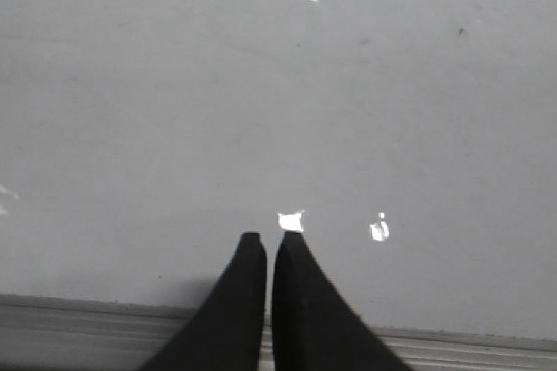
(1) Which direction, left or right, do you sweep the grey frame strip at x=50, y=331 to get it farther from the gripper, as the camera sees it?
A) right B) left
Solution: B)
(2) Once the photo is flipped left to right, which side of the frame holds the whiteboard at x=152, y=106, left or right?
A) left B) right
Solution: B)
